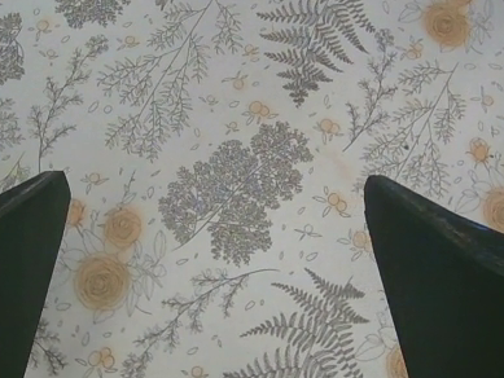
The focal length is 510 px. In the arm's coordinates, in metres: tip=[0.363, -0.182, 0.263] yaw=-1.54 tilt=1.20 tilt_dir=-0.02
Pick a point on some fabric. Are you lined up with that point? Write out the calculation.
Fabric: pixel (224, 16)
Spot straight below the gripper: (181, 248)
Error right in the image ≈ 0.032 m
Error up in the image ≈ 0.194 m
Image right, in the arm's axes = (cos(yaw), sin(yaw)) = (cos(-1.54), sin(-1.54)) = (0.031, -1.000)
Image up, in the arm's axes = (-sin(yaw), cos(yaw)) = (1.000, 0.031)
Move = error right · image right + error up · image up = 0.032 · (0.031, -1.000) + 0.194 · (1.000, 0.031) = (0.195, -0.026) m
Target = tip + move = (0.363, -0.182) + (0.195, -0.026) = (0.558, -0.208) m
Distance to move = √(0.195² + (-0.026)²) = 0.197 m
Lined up (within 0.02 m)? 0.197 ≥ 0.02, so no
